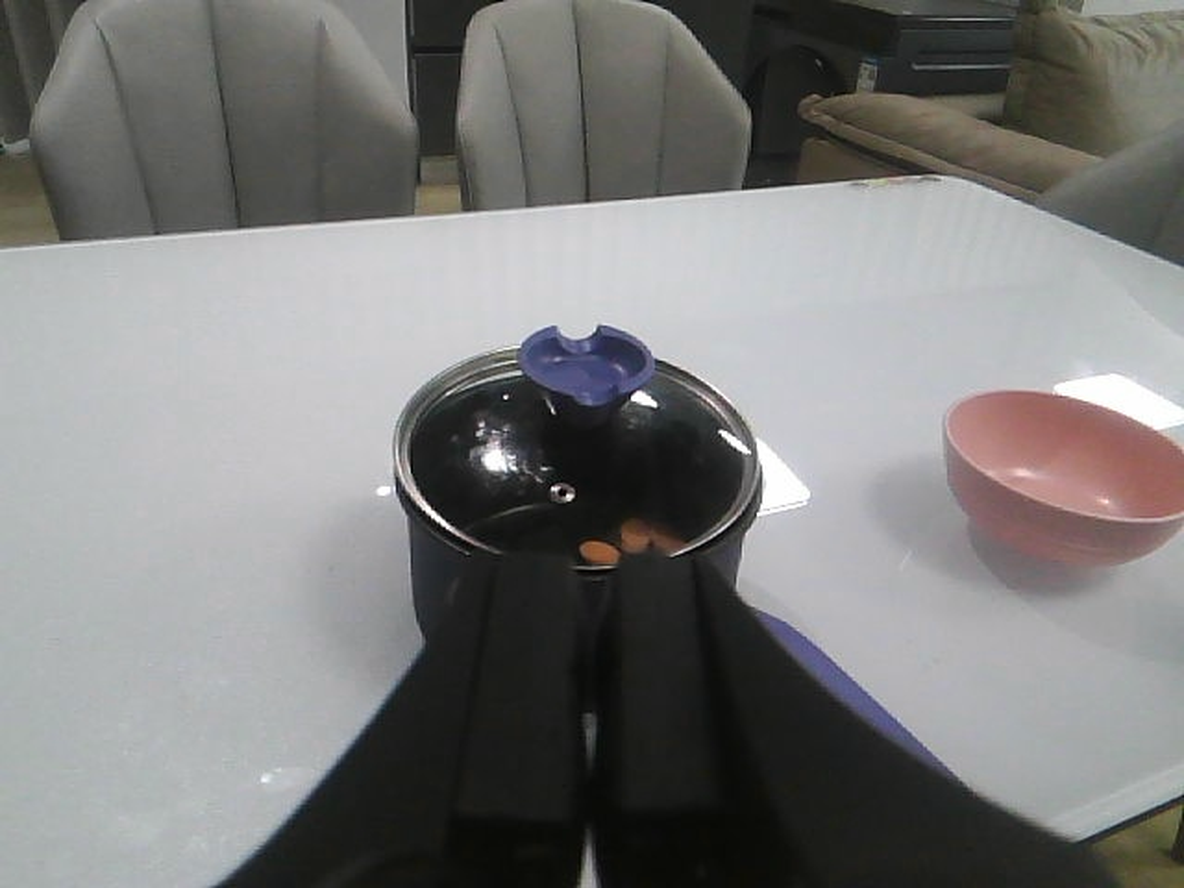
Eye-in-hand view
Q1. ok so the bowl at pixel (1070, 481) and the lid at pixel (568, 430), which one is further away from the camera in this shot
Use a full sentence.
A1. Of the bowl at pixel (1070, 481) and the lid at pixel (568, 430), the one sitting further away is the bowl.

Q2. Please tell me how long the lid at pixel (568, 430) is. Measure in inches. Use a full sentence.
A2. Taking its longest dimension, the lid at pixel (568, 430) measures about 6.6 in.

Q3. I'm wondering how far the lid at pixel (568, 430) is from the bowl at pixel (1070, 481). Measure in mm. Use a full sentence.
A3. Measured point to point, the bowl at pixel (1070, 481) and the lid at pixel (568, 430) are 331 mm apart.

